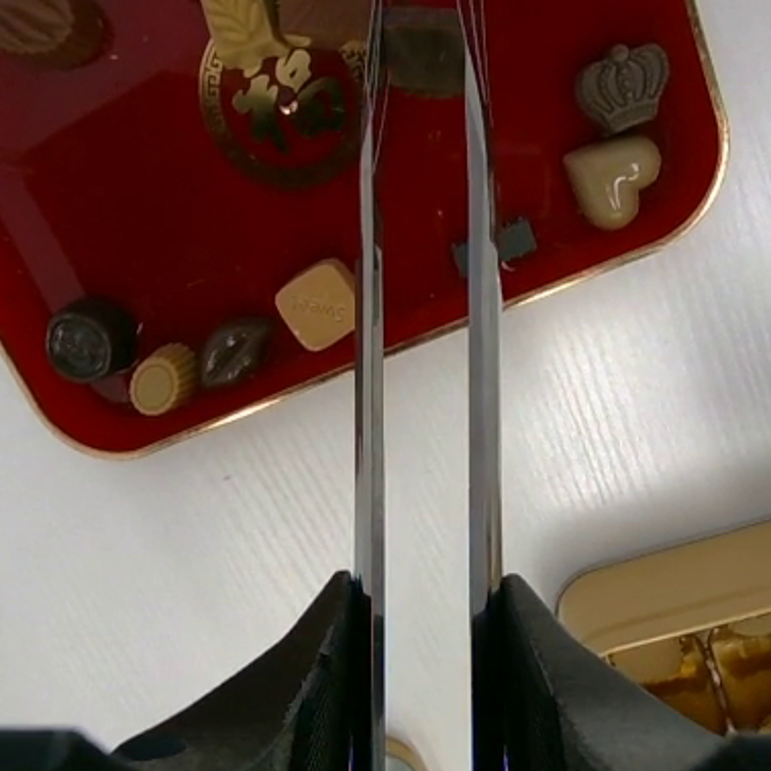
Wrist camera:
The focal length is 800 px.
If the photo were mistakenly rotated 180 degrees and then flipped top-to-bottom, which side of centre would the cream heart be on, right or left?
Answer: Left
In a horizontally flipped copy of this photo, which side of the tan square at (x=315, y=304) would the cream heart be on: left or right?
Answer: Left
